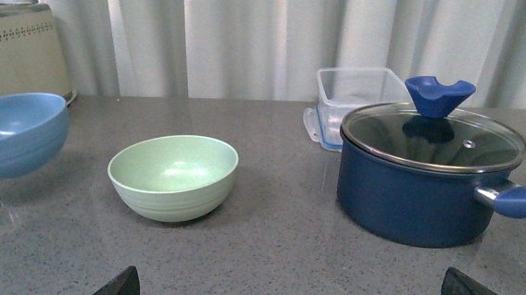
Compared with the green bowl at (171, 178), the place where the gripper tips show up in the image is lower.
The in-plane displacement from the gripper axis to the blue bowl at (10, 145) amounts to 250 mm to the left and 71 mm down.
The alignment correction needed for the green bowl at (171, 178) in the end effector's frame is 107 mm to the left and 137 mm down.
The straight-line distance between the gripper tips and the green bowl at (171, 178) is 364 mm.
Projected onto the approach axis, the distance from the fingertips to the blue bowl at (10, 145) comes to 263 mm.
